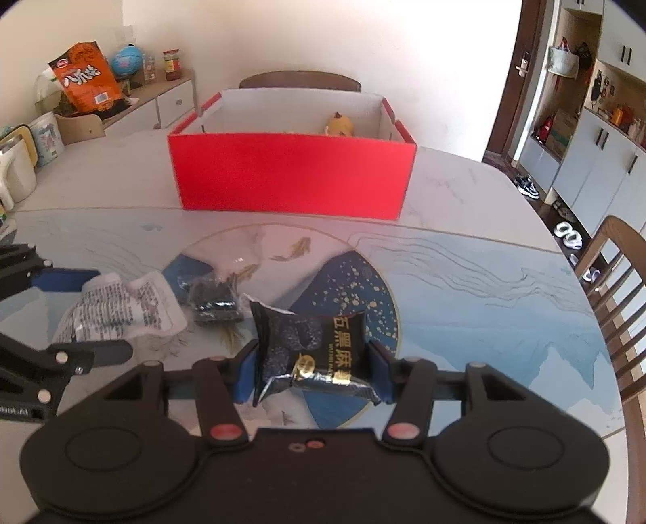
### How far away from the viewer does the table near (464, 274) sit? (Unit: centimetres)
About 31.3 cm

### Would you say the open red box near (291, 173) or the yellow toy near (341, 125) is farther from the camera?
The yellow toy

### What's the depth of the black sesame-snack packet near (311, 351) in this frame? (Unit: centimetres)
About 12.4 cm

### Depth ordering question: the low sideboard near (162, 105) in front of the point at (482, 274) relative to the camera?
No

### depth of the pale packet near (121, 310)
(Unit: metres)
About 0.162 m

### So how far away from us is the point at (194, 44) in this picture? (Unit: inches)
About 34.3 in

